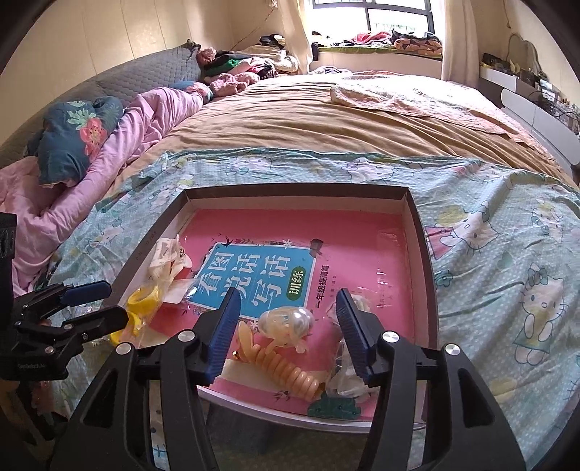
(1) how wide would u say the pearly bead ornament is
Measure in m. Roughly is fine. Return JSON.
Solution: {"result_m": 0.04}
